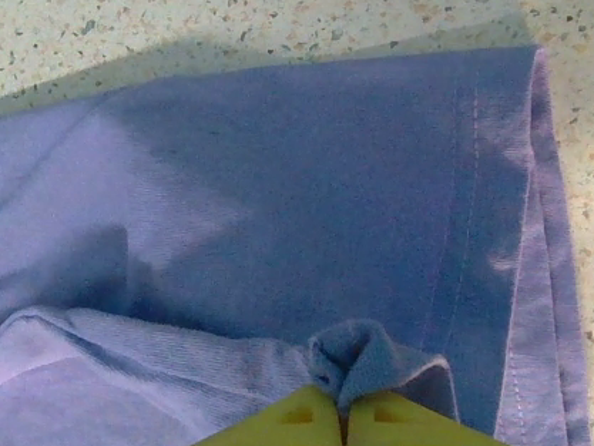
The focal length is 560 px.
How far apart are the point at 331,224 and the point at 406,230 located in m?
0.025

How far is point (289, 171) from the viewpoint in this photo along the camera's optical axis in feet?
0.611

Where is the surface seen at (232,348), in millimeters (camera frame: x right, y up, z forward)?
(-21, -42, 191)

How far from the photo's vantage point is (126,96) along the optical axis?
7.97 inches

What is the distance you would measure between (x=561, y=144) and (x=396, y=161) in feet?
0.164

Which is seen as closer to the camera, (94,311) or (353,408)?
(353,408)

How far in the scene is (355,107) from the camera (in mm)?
176

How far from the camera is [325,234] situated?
18.4cm

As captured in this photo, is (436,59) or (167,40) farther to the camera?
(167,40)

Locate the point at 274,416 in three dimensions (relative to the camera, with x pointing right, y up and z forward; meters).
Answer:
(-0.003, -0.028, 0.081)

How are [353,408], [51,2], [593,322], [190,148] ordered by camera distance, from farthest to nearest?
[51,2] > [190,148] > [593,322] > [353,408]

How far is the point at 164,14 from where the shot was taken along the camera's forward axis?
20.3 centimetres

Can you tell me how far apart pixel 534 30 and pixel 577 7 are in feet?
0.043

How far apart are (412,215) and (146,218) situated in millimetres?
94

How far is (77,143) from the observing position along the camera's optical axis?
20.9 cm

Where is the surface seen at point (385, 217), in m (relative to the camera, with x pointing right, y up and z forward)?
(0.028, 0.002, 0.176)

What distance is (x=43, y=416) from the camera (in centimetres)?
23.9

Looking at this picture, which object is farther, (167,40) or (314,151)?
(167,40)

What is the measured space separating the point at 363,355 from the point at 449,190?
9.0cm

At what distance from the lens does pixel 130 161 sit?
0.201 m

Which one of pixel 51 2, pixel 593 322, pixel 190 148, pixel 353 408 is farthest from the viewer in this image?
pixel 51 2

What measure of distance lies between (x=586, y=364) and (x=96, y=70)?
0.200 metres

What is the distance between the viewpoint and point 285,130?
0.185 meters
